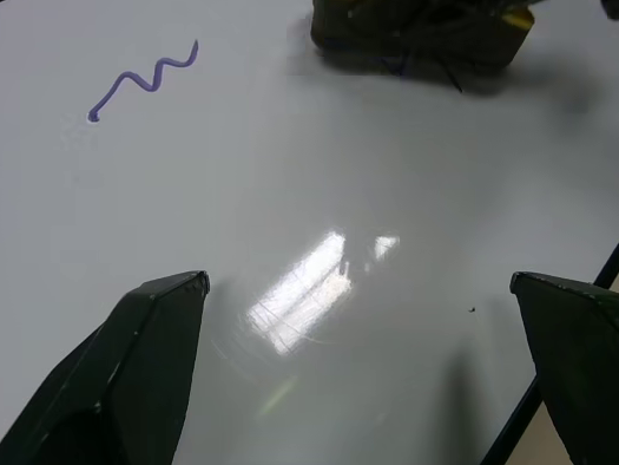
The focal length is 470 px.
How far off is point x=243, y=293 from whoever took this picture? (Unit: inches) ~5.0in
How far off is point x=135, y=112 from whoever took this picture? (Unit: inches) ~6.0in
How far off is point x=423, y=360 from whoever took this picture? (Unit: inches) ~4.8in
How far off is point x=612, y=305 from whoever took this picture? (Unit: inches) ~2.8in
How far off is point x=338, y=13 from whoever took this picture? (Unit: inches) ~5.8in
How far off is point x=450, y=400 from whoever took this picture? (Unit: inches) ~4.6in
